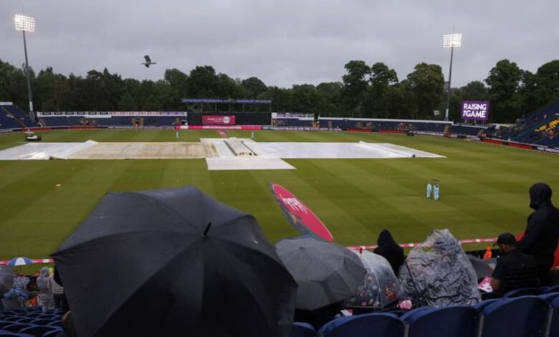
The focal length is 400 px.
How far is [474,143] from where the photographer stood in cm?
5134

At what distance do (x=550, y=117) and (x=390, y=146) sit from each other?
2539cm

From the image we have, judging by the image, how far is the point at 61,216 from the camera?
16.4 m

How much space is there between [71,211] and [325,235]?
41.0 ft

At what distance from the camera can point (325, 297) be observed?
16.1ft

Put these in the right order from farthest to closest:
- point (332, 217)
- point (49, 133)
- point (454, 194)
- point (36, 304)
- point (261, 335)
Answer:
point (49, 133), point (454, 194), point (332, 217), point (36, 304), point (261, 335)

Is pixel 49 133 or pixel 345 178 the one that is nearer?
pixel 345 178

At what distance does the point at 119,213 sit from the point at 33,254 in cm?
1139

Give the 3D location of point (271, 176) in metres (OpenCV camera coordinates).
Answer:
(-0.53, 0.48, 25.61)

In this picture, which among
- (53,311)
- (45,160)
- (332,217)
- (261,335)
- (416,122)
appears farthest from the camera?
(416,122)

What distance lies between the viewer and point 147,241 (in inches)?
120

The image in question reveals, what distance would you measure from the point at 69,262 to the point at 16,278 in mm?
7798

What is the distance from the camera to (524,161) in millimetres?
33812

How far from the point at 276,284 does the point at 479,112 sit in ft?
190

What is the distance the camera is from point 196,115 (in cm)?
7012

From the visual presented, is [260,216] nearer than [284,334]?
No

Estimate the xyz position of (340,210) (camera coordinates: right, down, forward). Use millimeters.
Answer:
(2770, 1895, 18078)

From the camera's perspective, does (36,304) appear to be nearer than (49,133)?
Yes

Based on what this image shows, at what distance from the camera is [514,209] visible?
1866cm

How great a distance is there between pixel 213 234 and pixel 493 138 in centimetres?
5860

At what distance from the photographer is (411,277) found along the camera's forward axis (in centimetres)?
566

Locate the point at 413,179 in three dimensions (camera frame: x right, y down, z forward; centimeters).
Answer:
(849, 70, 2527)

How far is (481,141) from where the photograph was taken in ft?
174
